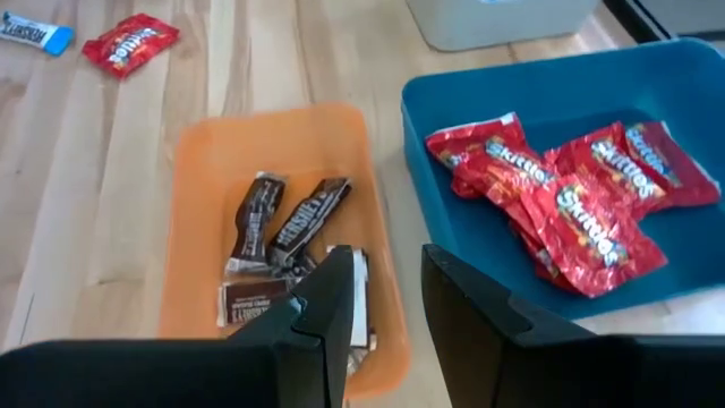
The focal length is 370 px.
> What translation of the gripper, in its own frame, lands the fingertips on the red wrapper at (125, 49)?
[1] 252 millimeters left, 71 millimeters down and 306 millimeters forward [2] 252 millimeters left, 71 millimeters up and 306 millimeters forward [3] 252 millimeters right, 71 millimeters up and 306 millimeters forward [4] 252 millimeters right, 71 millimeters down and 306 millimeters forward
2
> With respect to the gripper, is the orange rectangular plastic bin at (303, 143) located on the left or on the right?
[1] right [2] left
2
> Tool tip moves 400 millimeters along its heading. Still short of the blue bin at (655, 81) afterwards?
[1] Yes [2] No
2
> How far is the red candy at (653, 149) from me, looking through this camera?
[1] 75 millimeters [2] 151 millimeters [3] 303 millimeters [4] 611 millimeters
3
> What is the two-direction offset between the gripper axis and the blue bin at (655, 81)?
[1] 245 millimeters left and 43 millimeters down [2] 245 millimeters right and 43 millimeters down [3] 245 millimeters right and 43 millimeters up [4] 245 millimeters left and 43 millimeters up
3
